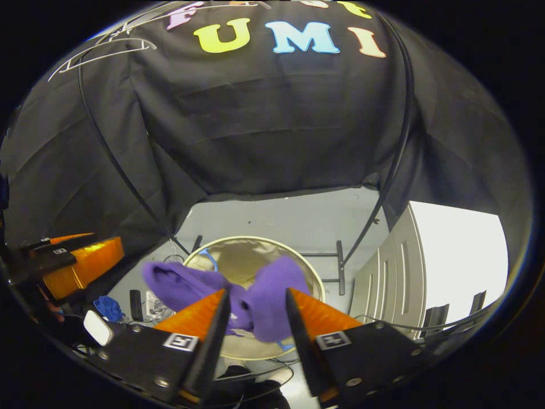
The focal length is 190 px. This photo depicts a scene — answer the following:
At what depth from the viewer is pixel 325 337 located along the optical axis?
0.231ft

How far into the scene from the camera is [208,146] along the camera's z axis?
3.273 feet

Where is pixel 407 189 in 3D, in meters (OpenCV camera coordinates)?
(0.809, -0.106, 0.862)

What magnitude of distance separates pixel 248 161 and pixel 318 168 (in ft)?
1.462

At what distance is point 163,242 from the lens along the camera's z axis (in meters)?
1.099

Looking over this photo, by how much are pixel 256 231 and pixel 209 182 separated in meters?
0.515

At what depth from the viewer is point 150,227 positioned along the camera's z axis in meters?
0.981

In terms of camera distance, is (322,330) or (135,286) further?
(135,286)

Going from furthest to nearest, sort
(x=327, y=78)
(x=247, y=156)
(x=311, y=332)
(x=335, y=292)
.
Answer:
(x=247, y=156) → (x=335, y=292) → (x=327, y=78) → (x=311, y=332)

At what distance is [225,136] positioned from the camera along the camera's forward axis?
947 mm

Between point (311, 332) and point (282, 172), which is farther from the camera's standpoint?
point (282, 172)

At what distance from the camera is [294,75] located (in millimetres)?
667

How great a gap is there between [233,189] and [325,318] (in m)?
1.256

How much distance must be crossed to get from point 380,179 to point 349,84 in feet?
2.524

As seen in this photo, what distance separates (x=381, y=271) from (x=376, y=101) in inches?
36.51

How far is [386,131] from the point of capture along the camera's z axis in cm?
84.8

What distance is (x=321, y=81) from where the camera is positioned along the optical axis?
2.233ft

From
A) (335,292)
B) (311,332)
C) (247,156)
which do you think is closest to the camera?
(311,332)

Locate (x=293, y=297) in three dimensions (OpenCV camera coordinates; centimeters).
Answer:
(1.9, 8.8, 13.3)

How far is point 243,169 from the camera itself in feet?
3.756

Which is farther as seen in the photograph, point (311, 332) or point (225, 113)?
point (225, 113)

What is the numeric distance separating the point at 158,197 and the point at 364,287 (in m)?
1.283

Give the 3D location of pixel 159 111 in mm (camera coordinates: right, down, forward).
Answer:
(-640, -632, 776)
